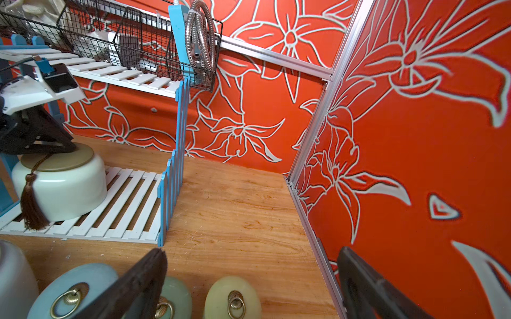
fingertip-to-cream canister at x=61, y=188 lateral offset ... left: 34.8 centimetres
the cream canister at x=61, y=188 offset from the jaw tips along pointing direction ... 20.1 centimetres
